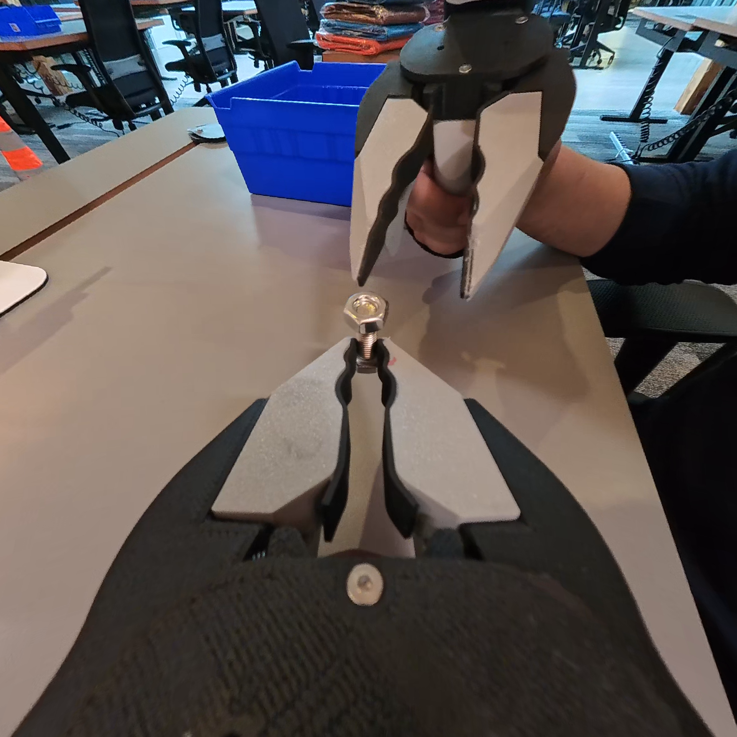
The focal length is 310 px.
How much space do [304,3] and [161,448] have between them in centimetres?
471.1

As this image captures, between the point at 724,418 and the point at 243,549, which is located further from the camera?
the point at 724,418

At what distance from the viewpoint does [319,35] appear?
1361mm

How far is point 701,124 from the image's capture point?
6.371 ft

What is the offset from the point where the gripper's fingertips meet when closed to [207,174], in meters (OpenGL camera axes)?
(-0.242, 0.278, -0.312)

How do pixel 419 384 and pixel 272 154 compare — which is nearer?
pixel 419 384

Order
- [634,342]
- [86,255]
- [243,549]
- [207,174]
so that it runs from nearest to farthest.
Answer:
[243,549] < [86,255] < [634,342] < [207,174]

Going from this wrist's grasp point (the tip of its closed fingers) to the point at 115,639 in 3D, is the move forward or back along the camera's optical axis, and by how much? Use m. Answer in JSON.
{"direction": "back", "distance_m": 0.106}

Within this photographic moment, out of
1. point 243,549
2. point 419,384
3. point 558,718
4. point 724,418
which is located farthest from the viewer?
point 724,418

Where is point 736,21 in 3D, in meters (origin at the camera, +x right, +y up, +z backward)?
(1.955, 1.843, -1.643)

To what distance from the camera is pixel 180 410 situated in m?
0.210

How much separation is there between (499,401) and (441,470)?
153 millimetres

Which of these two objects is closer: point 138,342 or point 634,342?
point 138,342

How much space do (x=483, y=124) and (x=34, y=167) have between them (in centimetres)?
200.9

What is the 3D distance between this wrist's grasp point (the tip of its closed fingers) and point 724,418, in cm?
28.0

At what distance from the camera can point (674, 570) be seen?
148mm

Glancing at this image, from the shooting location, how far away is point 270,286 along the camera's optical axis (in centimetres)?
29.3

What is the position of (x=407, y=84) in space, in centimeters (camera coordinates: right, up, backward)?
(2.0, 14.6, -15.9)

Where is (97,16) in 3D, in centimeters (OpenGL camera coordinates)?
(-162.4, 211.0, -185.5)

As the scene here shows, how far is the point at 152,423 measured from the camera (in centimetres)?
20.4

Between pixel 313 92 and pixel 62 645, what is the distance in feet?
2.079

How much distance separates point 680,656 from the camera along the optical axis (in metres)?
0.129

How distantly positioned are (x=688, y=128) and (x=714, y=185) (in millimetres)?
2652

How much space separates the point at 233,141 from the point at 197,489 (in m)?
0.431

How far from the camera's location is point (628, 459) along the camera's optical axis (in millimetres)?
182

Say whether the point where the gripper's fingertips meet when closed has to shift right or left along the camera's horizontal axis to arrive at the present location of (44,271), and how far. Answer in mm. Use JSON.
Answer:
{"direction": "left", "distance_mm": 323}

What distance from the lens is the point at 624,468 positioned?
0.179 metres
